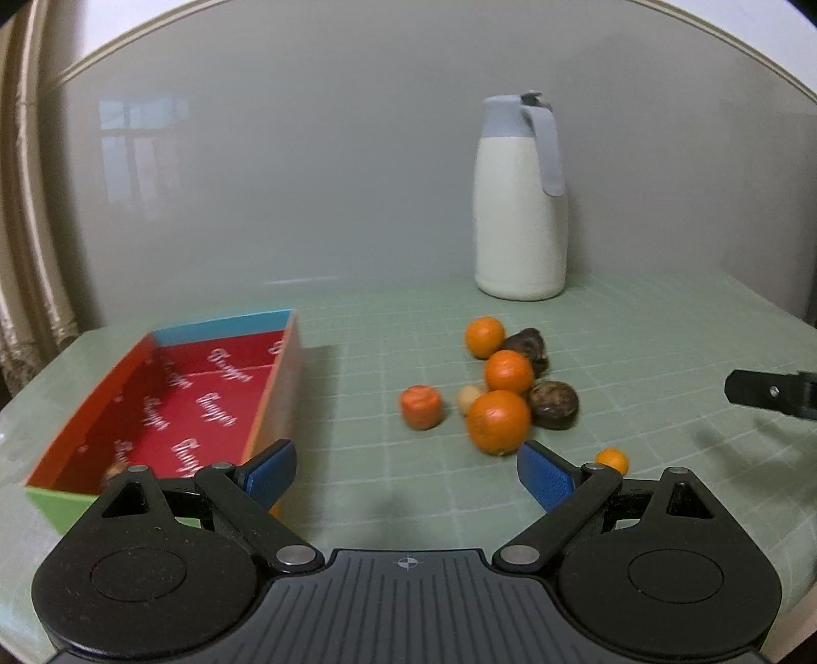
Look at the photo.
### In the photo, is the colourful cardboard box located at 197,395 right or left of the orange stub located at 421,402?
left

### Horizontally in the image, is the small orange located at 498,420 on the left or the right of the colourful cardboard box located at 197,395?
right

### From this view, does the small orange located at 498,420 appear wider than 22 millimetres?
yep

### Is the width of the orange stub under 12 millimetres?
nope

